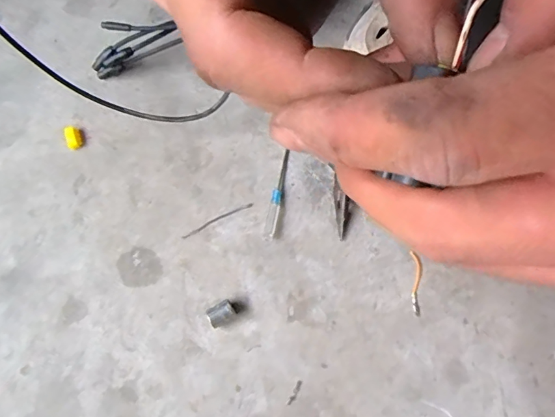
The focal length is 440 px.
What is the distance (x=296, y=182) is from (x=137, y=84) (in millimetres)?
206

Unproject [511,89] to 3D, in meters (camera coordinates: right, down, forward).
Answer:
(0.039, -0.020, 0.072)

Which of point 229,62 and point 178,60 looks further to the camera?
point 178,60

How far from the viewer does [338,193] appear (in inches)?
17.29

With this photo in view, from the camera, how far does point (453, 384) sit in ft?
1.331

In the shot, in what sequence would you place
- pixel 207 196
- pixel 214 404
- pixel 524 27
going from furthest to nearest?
pixel 207 196, pixel 214 404, pixel 524 27

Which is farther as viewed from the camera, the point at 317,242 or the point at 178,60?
the point at 178,60

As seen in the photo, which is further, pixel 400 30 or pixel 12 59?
pixel 12 59

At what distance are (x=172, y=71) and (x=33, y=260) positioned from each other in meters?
0.245

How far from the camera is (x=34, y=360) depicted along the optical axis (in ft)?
1.339

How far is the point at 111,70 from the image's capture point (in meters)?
0.471

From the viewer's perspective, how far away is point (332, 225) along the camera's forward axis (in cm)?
44.2

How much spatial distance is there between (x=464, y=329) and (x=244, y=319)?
0.211 metres

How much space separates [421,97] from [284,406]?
14.89 inches

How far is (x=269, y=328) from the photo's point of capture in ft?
1.369

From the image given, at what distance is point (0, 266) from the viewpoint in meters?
0.430

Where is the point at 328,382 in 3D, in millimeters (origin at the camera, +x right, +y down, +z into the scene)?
(48, 161, 405)

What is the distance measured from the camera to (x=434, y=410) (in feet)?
1.306

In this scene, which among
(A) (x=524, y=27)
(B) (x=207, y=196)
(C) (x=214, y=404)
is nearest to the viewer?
(A) (x=524, y=27)

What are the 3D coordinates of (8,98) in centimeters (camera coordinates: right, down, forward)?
(-29.1, -11.9, 47.4)

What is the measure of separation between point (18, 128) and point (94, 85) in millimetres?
91

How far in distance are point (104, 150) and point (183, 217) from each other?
4.51 inches

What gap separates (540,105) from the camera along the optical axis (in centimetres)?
7.0
